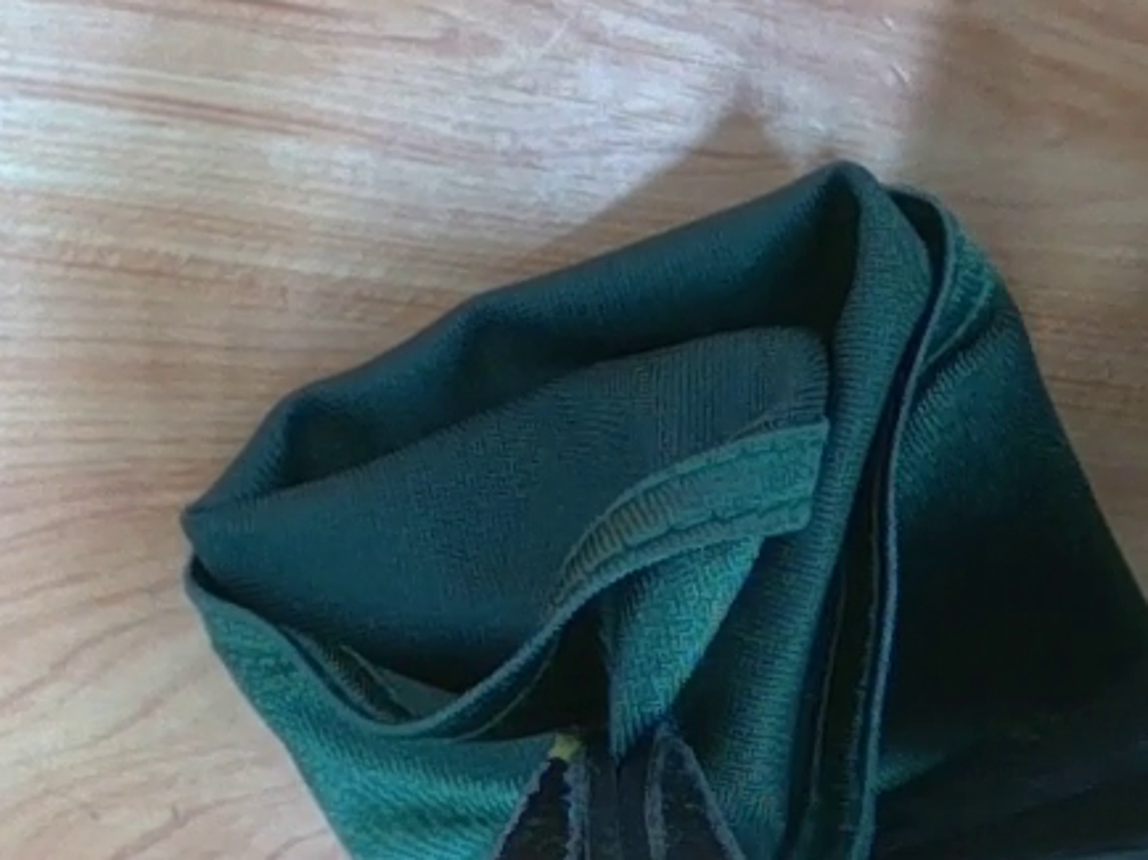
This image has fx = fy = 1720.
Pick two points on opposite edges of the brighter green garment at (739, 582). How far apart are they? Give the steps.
Real size ~ 7.5 cm
Edges: (317, 794), (1057, 423)
Size in pixels = sqrt((1057 - 317)**2 + (794 - 423)**2) = 828 px
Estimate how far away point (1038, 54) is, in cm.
16.9
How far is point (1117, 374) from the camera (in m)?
0.186
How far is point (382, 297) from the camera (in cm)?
16.1
